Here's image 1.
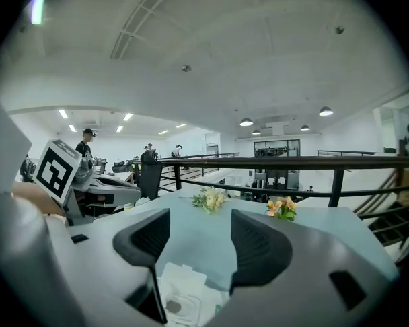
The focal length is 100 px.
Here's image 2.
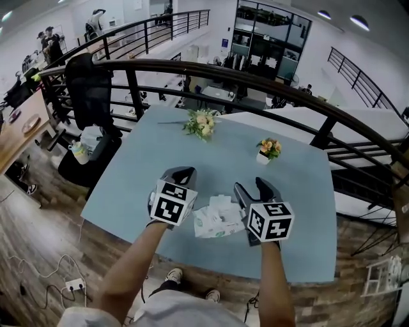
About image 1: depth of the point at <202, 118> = 386 centimetres
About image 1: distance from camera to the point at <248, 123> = 356 centimetres
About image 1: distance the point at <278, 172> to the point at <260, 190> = 704 centimetres
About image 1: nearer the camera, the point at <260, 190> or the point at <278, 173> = The point at <260, 190>
